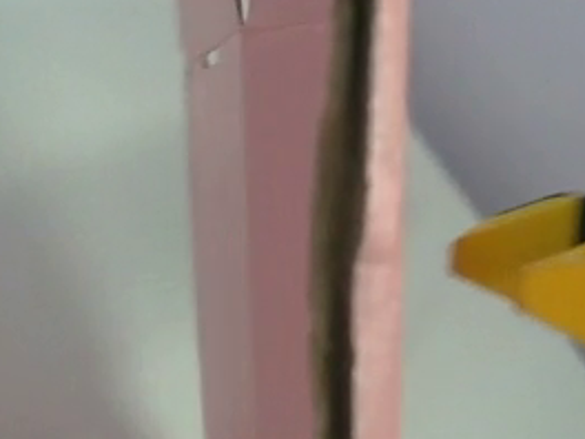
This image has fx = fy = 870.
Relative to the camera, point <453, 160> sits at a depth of 732 mm.
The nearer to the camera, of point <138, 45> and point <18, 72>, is point <18, 72>.
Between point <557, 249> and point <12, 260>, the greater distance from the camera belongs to point <12, 260>.
